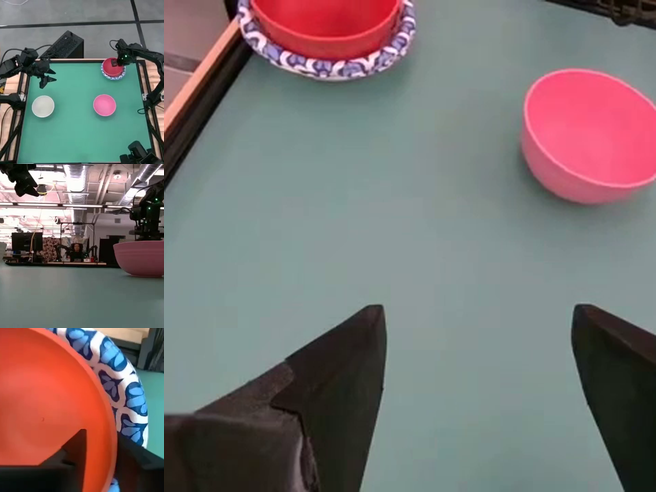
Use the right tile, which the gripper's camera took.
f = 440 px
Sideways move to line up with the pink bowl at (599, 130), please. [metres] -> Close to 0.164m right.
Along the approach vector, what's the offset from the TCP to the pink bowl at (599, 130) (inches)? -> 15.9in or so.
